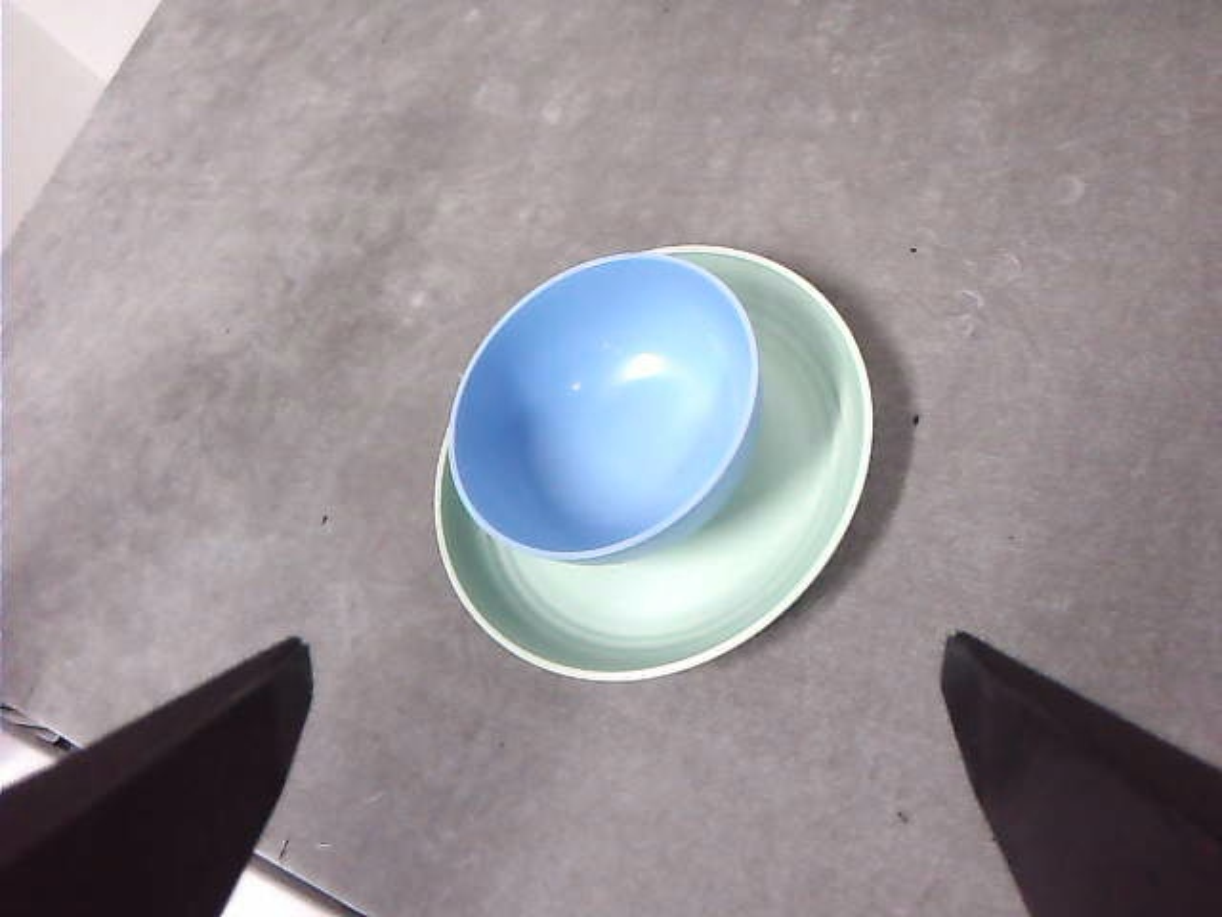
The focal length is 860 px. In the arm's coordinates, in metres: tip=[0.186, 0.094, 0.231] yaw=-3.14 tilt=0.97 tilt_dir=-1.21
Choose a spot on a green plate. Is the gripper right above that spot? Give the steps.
Green plate: pixel (659, 612)
Spot straight below the gripper: (912, 829)
Error right in the image ≈ -0.086 m
Error up in the image ≈ 0.083 m
Image right, in the arm's axes = (cos(yaw), sin(yaw)) = (cos(-3.14), sin(-3.14)) = (-1.000, -0.002)
Image up, in the arm's axes = (-sin(yaw), cos(yaw)) = (0.002, -1.000)
Move = error right × image right + error up × image up = -0.086 × (-1.000, -0.002) + 0.083 × (0.002, -1.000) = (0.086, -0.083) m
New position = tip + move = (0.186, 0.094) + (0.086, -0.083) = (0.272, 0.011) m
Length of the move = √(0.086² + (-0.083)²) = 0.120 m
Lined up (within 0.02 m)? 0.120 ≥ 0.02, so no
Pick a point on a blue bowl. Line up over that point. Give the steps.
Blue bowl: pixel (604, 419)
Spot straight below the gripper: (912, 829)
Error right in the image ≈ -0.109 m
Error up in the image ≈ 0.177 m
Image right, in the arm's axes = (cos(yaw), sin(yaw)) = (cos(-3.14), sin(-3.14)) = (-1.000, -0.002)
Image up, in the arm's axes = (-sin(yaw), cos(yaw)) = (0.002, -1.000)
Move = error right × image right + error up × image up = -0.109 × (-1.000, -0.002) + 0.177 × (0.002, -1.000) = (0.109, -0.177) m
New position = tip + move = (0.186, 0.094) + (0.109, -0.177) = (0.295, -0.083) m
Length of the move = √(0.109² + (-0.177)²) = 0.208 m
Lined up to begin with (within 0.02 m)? 0.208 ≥ 0.02, so no
